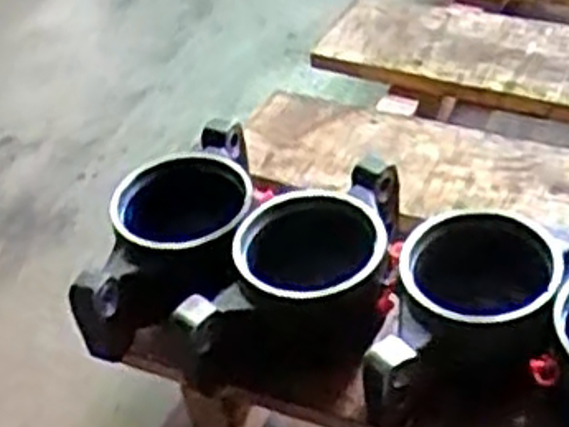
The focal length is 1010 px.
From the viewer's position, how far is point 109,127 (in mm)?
1380

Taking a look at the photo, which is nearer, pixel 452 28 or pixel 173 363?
pixel 173 363

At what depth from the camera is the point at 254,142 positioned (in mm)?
985

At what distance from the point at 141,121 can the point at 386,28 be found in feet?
1.227

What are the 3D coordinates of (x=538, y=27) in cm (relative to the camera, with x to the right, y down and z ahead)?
(28.3, -20.8, 111.3)

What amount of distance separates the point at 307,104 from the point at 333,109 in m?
0.031

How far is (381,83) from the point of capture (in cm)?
110.1

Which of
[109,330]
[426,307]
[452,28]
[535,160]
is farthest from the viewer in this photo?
[452,28]

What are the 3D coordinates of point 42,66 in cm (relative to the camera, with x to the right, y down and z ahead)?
(-32.8, -19.9, 137.1)

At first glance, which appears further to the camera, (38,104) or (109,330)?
(38,104)

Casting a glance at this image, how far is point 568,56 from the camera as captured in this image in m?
1.074

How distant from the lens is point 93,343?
2.595ft

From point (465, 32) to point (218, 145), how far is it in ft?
1.289

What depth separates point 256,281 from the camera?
0.726 meters

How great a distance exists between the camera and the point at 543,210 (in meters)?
0.923

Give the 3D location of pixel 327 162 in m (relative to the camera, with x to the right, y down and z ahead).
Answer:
(0.042, -0.050, 0.975)

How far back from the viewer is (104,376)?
99.4 centimetres

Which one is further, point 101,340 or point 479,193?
point 479,193

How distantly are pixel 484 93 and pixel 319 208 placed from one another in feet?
1.163

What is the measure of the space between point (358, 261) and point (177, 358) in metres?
0.177

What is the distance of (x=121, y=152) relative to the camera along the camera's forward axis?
4.384 feet

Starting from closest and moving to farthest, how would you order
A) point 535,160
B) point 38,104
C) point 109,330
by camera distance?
point 109,330
point 535,160
point 38,104

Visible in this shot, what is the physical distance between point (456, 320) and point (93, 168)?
2.145 feet
